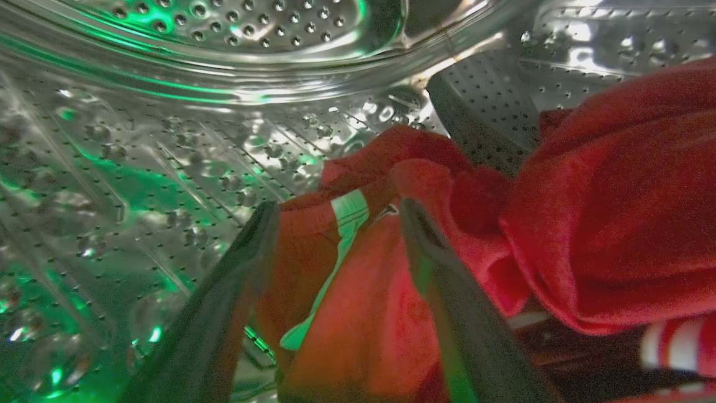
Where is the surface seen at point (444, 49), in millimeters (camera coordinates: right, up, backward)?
(88, 155, -308)

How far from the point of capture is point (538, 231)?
0.140 meters

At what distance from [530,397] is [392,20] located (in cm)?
31.2

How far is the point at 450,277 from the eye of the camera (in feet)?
0.251

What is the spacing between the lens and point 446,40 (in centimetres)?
30.5

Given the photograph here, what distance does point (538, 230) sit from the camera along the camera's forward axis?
0.461 feet

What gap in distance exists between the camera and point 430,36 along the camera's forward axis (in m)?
0.304

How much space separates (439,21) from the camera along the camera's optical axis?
0.292 metres

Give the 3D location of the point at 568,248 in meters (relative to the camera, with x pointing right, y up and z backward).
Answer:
(0.090, -0.020, -0.134)

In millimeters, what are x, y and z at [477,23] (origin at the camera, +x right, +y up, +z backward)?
(115, 172, -291)

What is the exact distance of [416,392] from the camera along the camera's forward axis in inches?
5.02

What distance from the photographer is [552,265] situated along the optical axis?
134mm

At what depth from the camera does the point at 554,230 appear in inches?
5.34

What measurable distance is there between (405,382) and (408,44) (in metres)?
0.298

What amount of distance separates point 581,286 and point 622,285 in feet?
0.046

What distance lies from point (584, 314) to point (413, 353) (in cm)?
7.0

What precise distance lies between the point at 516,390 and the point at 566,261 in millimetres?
98
